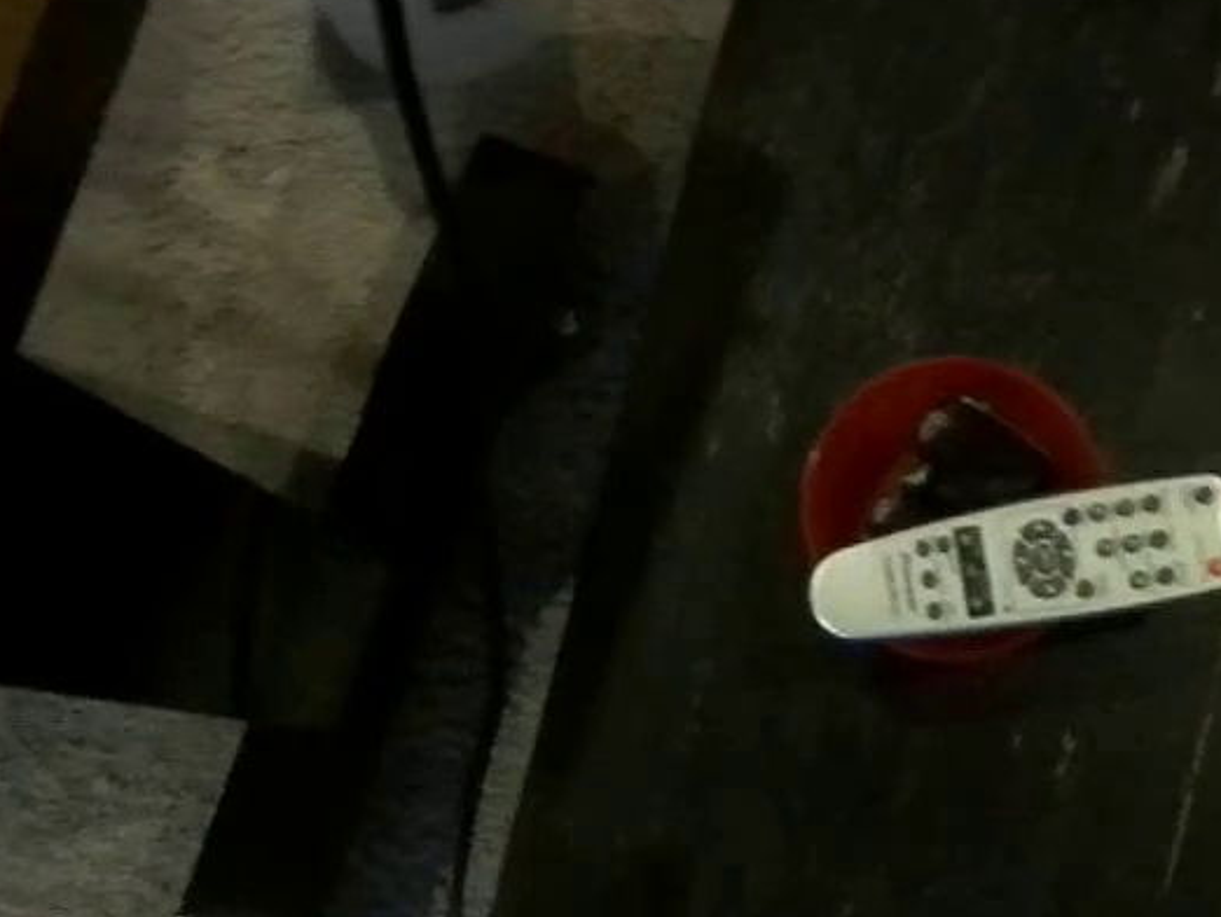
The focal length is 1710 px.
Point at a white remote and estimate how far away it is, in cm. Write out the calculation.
Position in the image: (1121, 546)
Opposite edges: (1016, 502), (1039, 624)
Apparent size = sqrt((1039 - 1016)^2 + (624 - 502)^2) = 124 px
Real size ≈ 4.6 cm
Depth = focal length * real size / apparent size = 1710 * 4.6 / 124 = 63.4 cm
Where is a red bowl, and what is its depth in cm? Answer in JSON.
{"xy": [861, 457], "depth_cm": 66.0}
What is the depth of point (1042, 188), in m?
0.702
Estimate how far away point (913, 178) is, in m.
0.704
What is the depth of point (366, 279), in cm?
111.6
